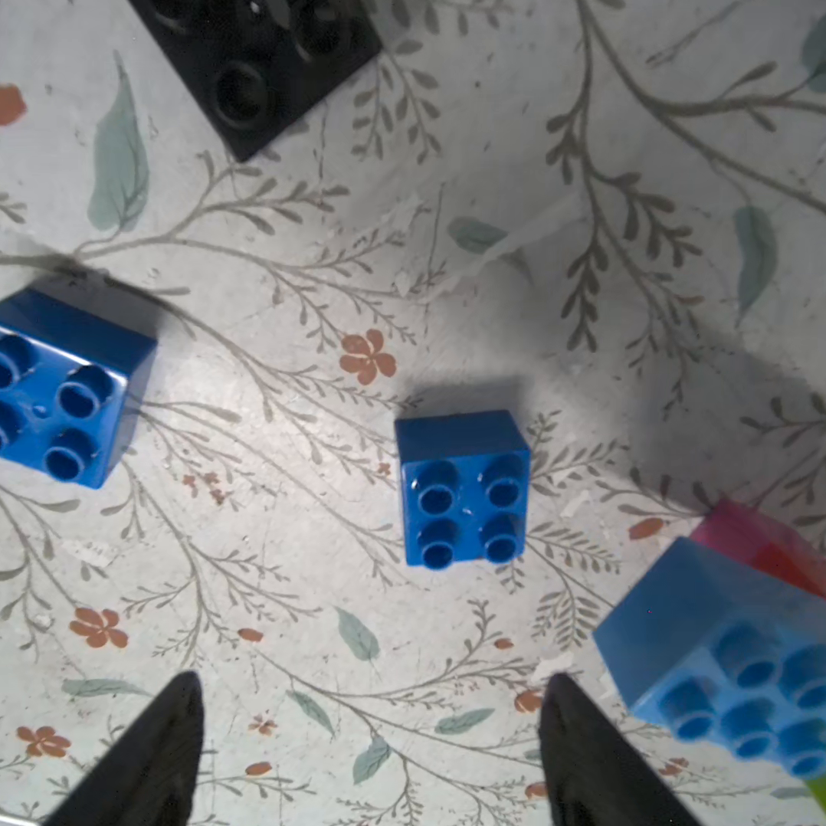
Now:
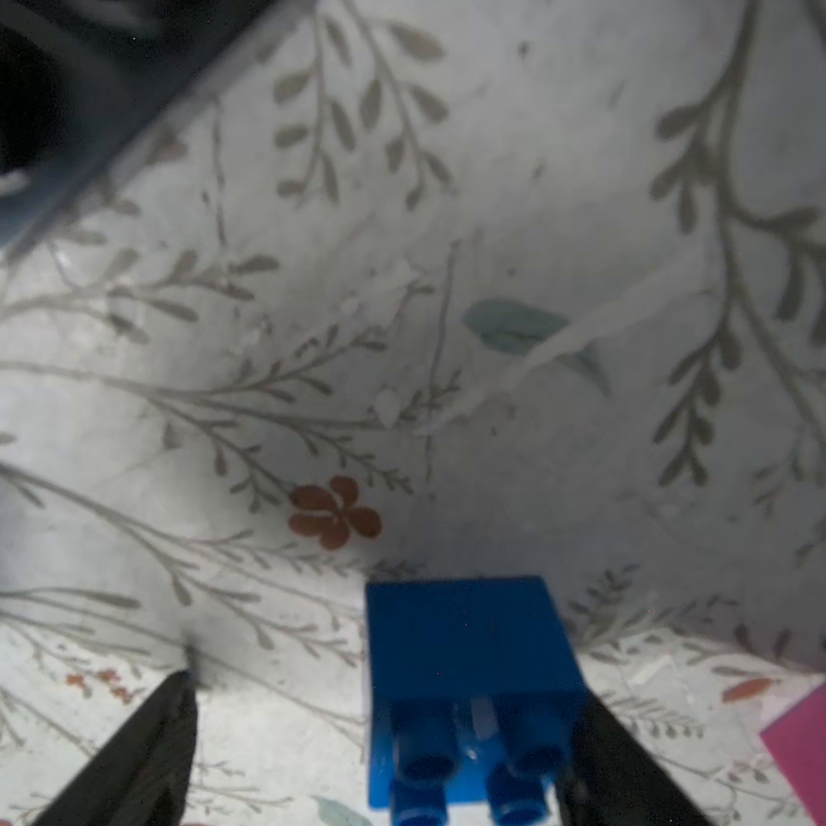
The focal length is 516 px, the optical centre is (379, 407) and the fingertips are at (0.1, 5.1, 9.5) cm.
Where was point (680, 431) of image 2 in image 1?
[576, 311]
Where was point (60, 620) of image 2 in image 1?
[189, 428]
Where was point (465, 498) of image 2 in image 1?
[448, 350]
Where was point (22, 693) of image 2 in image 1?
[152, 489]
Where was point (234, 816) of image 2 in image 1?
[277, 623]
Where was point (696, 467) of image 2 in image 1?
[589, 337]
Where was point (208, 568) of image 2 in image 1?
[286, 393]
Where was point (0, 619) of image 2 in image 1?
[152, 425]
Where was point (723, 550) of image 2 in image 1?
[614, 403]
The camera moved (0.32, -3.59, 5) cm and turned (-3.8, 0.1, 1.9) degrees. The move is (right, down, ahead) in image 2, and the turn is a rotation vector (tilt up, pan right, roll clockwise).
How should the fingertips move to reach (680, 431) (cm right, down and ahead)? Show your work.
Same point in image 1: (576, 311)
Lens distortion: small
With the camera's turn undone = (576, 311) rotated by (3.8, -0.1, -1.9) degrees = (574, 269)
Shift in y = 269 − 431 = -162 px
Pixels from centre = 269 − 407 = -138 px
Depth = (focal length × move down − pixels from centre × move ahead) ÷ shift = (516 × (-3.59) − (-138) × 5) ÷ (-162) = (-1852.44 − (-690)) ÷ (-162) = -1162.44 ÷ (-162) = 7.2 cm
Right of the camera = (x − centre x) × depth ÷ focal length = (680 − 379) × 7.2 ÷ 516 = 4.2 cm
Down from the camera = (y − centre y) × depth ÷ focal length = (431 − 407) × 7.2 ÷ 516 = 0.3 cm
Offset = (right, down, depth) − fingertips = (4.2, 0.3, 7.2) − (0.1, 5.1, 9.5) = (4.1, -4.8, -2.3) cm
Would closing now pinch that exact spot? no
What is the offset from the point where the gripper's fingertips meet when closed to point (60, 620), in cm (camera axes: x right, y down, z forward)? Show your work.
Same point in image 1: (189, 428)
Lens distortion: small
With the camera's turn undone = (189, 428) rotated by (3.8, -0.1, -1.9) degrees = (188, 400)
Shift in y = 400 − 620 = -220 px
Pixels from centre = 400 − 407 = -7 px
Depth = (focal length × move down − pixels from centre × move ahead) ÷ shift = (516 × (-3.59) − (-7) × 5) ÷ (-220) = (-1852.44 − (-35)) ÷ (-220) = -1817.44 ÷ (-220) = 8.3 cm
Right of the camera ≈ -5.1 cm
Down from the camera ≈ 3.2 cm
Offset = (right, down, depth) − fingertips = (-5.1, 3.2, 8.3) − (0.1, 5.1, 9.5) = (-5.2, -1.9, -1.2) cm
Would closing now pinch that exact spot? no
